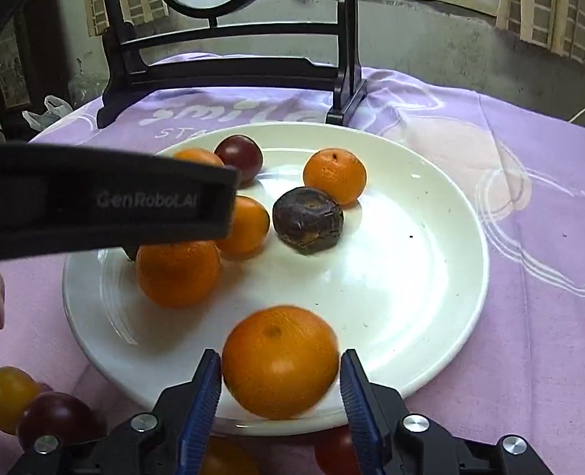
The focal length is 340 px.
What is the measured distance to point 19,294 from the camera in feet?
0.66

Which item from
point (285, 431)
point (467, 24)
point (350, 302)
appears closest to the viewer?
point (285, 431)

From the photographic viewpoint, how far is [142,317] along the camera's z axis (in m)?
0.18

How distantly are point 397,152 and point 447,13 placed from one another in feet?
2.61

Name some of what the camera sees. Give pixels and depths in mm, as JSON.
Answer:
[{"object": "blurred orange", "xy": [280, 362], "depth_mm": 104}]

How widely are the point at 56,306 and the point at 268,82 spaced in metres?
0.34

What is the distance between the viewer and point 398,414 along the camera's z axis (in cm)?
7.9

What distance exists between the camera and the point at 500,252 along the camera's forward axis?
0.21 m

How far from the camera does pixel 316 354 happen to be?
108mm

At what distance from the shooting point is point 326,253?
0.21 m

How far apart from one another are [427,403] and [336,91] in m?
0.30

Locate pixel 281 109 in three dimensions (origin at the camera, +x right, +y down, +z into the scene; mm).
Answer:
(-12, -152, 384)

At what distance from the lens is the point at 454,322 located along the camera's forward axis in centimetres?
14.3

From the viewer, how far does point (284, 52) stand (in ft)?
3.18

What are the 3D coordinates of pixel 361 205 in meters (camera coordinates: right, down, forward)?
(0.050, -0.024, 0.245)

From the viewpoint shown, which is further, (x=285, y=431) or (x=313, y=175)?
(x=313, y=175)

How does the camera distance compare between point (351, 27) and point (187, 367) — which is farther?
point (351, 27)

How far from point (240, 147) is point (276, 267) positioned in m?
0.10
